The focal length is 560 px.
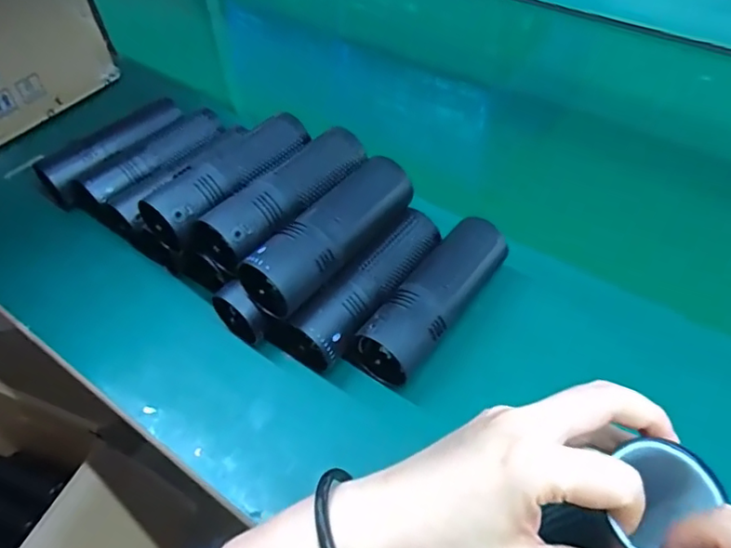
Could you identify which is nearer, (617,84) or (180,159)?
(180,159)

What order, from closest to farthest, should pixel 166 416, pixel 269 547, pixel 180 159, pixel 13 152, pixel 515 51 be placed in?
pixel 269 547 < pixel 166 416 < pixel 180 159 < pixel 13 152 < pixel 515 51

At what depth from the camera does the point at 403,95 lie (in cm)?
224.3

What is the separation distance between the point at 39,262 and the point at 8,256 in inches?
1.26

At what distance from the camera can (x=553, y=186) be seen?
6.645 feet

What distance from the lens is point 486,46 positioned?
6.479 ft

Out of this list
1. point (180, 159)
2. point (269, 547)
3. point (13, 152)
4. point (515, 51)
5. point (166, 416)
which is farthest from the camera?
point (515, 51)

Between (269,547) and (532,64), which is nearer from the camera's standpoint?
(269,547)

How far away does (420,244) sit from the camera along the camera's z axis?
0.499 metres

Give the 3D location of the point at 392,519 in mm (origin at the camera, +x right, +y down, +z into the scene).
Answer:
(12, 104, 237)

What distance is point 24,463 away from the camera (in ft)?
3.803

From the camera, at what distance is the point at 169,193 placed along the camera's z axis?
467mm

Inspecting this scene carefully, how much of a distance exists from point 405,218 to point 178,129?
301 millimetres

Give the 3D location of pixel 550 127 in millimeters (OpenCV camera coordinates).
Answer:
(674, -535, 2044)

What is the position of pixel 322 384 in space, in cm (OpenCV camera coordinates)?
(-3.5, 8.9, 44.8)

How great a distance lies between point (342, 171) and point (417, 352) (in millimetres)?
171

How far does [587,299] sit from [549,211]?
345 mm

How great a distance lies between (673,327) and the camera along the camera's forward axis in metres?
1.975

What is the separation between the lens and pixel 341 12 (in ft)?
7.254

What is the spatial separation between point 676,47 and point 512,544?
7.056 feet

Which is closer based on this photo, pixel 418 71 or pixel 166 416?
pixel 166 416

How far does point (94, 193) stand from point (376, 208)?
0.299 metres

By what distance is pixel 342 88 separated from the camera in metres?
2.264
